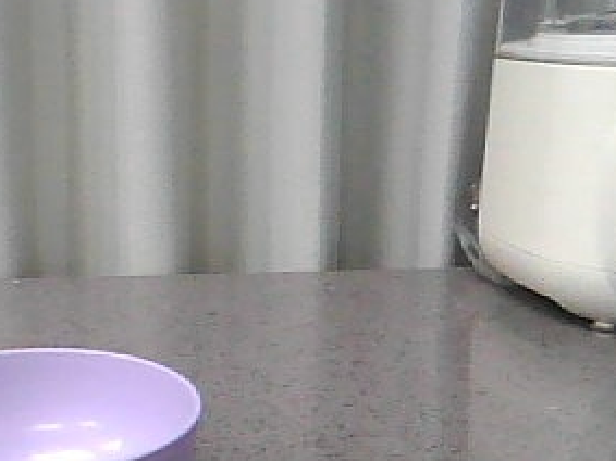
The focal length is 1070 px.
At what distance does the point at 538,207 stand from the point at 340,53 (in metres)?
0.208

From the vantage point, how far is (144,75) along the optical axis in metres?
0.796

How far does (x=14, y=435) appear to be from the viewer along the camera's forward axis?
0.446 meters

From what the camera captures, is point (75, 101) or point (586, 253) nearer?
point (586, 253)

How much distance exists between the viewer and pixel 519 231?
740 mm

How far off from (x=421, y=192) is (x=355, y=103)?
0.087 m

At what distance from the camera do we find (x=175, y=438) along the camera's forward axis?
371mm

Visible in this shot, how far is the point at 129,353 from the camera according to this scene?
63.9 centimetres

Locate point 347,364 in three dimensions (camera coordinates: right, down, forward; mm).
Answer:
(22, 78, 629)

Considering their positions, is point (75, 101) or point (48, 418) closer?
point (48, 418)

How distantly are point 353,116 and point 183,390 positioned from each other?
467 millimetres

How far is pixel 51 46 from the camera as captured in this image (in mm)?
799

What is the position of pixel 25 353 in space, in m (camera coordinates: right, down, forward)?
(-0.122, 0.053, 0.456)

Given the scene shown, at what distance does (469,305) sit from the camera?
29.80 inches

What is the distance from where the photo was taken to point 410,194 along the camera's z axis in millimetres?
877

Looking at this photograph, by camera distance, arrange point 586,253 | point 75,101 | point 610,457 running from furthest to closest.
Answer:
1. point 75,101
2. point 586,253
3. point 610,457

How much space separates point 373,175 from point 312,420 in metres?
0.367

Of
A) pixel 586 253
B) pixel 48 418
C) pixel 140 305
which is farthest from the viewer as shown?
pixel 140 305

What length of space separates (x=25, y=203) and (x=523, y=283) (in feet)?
1.216

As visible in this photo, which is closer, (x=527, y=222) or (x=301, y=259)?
(x=527, y=222)

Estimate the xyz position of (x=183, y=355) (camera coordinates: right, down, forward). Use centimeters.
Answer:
(-7.3, 7.5, 63.8)

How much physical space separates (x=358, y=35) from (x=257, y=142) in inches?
4.31

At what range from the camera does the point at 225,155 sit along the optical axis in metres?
0.845
